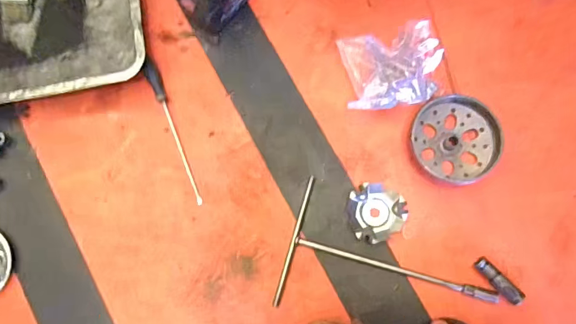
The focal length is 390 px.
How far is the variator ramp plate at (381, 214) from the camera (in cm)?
58.0
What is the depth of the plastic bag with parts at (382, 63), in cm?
57.9
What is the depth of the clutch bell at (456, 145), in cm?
57.7
